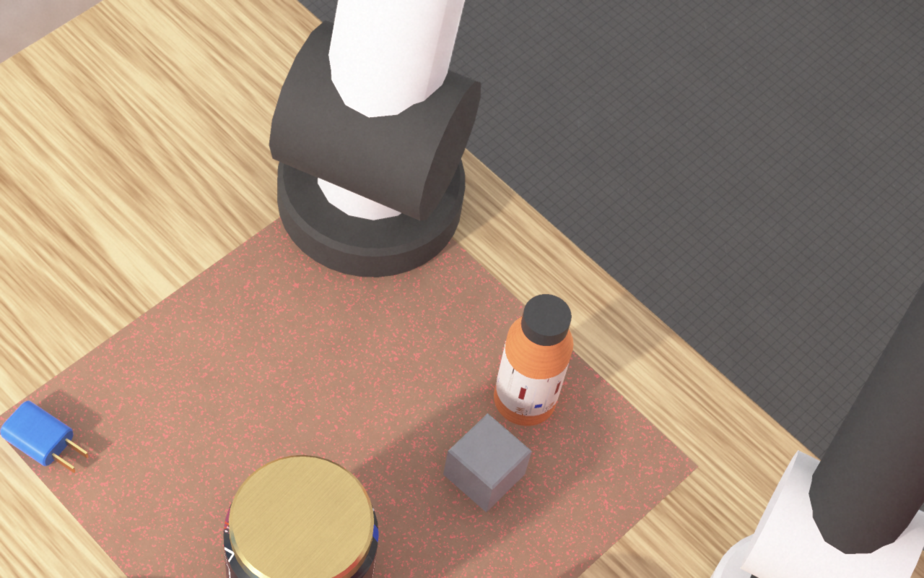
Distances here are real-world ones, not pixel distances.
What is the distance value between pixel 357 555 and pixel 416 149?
0.882 feet

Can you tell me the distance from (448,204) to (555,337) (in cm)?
17.2

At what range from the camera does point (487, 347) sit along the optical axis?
3.721ft

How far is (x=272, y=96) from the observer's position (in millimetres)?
1229

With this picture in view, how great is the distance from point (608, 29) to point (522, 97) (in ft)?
0.596

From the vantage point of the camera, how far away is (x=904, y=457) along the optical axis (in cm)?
84.9

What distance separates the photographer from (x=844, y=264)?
7.154 feet

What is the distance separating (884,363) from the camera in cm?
84.2

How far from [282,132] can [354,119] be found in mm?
52

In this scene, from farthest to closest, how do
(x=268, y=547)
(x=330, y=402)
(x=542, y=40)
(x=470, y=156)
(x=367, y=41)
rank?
1. (x=542, y=40)
2. (x=470, y=156)
3. (x=330, y=402)
4. (x=367, y=41)
5. (x=268, y=547)

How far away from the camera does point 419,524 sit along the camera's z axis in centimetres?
106.2

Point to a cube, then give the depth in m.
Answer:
(486, 462), 1.047 m

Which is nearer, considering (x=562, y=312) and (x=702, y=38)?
(x=562, y=312)

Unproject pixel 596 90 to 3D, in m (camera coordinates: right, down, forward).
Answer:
(0.186, -0.274, 2.293)

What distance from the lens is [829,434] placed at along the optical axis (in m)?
2.046

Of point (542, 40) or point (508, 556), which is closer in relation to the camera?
point (508, 556)

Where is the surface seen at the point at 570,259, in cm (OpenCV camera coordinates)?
(7.7, -2.1, 117.8)

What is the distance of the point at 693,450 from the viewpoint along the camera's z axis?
110.8 centimetres
